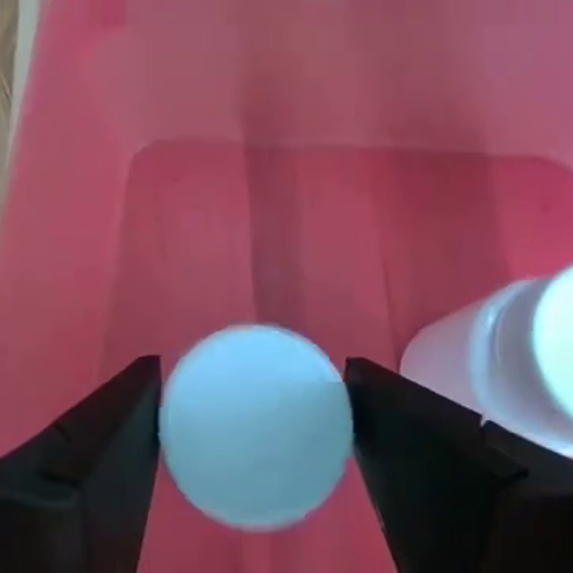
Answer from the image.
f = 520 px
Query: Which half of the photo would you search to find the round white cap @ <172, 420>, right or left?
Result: left
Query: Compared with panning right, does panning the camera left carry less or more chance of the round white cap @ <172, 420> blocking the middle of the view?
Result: more
